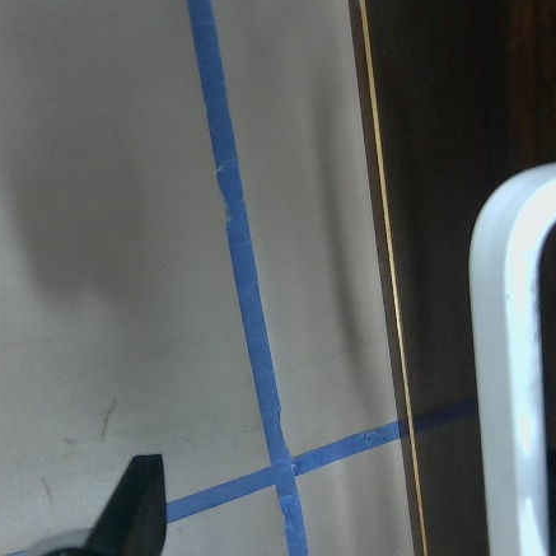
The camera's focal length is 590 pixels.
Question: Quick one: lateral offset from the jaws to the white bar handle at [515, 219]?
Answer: right 3.2 cm

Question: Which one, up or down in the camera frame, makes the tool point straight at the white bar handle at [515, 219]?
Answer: up

